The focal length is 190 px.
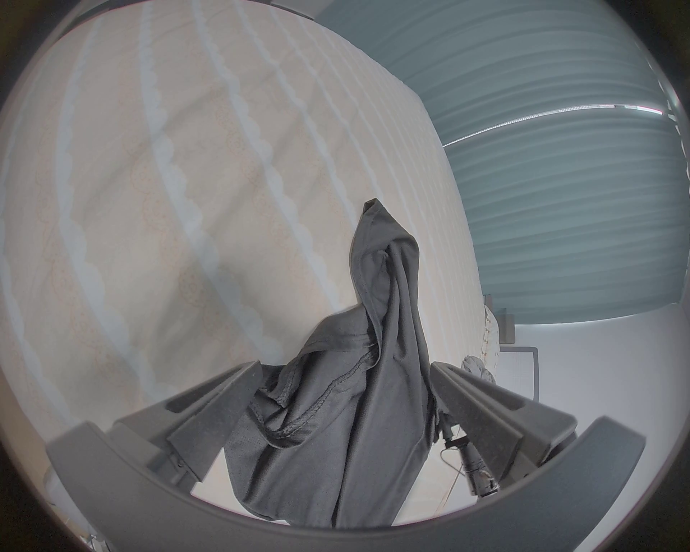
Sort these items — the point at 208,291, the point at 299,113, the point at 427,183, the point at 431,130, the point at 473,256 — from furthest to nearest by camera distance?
1. the point at 473,256
2. the point at 431,130
3. the point at 427,183
4. the point at 299,113
5. the point at 208,291

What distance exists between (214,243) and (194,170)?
0.055 metres

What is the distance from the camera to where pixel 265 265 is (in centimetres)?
13.4

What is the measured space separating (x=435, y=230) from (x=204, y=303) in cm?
47.3

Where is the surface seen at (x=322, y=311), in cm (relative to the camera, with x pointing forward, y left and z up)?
(16.8, 2.0, -3.3)

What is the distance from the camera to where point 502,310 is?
4.735 ft

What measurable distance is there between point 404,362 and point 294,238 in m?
0.216

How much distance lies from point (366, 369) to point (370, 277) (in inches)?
4.08

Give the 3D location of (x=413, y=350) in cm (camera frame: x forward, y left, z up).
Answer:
(23.9, -9.6, -10.5)

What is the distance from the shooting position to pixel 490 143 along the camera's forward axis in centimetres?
84.6

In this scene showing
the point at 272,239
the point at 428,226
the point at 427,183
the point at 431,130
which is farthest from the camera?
the point at 431,130

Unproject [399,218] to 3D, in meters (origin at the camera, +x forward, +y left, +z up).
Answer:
(0.291, -0.090, 0.093)

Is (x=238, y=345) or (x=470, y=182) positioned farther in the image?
(x=470, y=182)

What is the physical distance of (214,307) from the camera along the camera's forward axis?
0.346ft

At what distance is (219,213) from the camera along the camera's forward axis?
111 millimetres

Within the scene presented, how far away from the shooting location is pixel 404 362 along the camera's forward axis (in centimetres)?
23.8

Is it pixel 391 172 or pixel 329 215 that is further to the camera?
pixel 391 172

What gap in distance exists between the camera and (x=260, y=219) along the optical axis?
0.133m

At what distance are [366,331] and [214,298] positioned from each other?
14.6 cm

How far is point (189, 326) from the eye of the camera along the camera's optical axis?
0.093 m

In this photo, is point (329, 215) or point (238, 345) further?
point (329, 215)

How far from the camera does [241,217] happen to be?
0.402 feet

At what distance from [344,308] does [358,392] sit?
0.094 meters
